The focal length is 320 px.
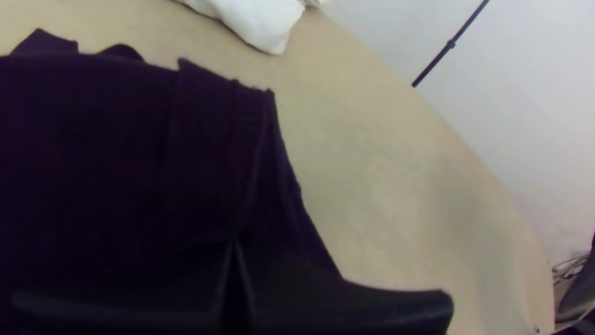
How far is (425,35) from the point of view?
1442 millimetres

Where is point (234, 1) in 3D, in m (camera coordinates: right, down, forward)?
(-0.048, -0.138, 0.240)

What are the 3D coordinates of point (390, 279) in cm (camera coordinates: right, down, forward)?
(6.4, 7.3, 20.1)

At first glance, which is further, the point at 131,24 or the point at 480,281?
the point at 480,281

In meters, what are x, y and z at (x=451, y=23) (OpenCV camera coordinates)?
(0.792, -0.677, 1.354)

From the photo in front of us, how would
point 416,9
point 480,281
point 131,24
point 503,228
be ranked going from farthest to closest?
1. point 416,9
2. point 503,228
3. point 480,281
4. point 131,24

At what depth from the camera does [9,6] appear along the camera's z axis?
153mm

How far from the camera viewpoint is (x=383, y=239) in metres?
0.218

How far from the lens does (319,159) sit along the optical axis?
0.229m

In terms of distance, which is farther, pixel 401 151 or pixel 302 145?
pixel 401 151

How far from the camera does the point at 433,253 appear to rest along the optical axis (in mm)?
242

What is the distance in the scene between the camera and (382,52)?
158.3 cm

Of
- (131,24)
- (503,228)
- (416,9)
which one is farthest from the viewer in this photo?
(416,9)

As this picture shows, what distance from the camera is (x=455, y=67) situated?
140.8cm

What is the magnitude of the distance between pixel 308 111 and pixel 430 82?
57.90 inches

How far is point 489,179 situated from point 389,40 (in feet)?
4.318

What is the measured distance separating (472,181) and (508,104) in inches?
52.90

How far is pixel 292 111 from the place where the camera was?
0.804 feet

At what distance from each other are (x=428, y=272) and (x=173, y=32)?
0.898 ft

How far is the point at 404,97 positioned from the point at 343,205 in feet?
0.772

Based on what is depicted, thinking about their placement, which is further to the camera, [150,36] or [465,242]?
[465,242]

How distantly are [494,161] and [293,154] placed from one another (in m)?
1.699

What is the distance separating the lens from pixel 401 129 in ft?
1.083
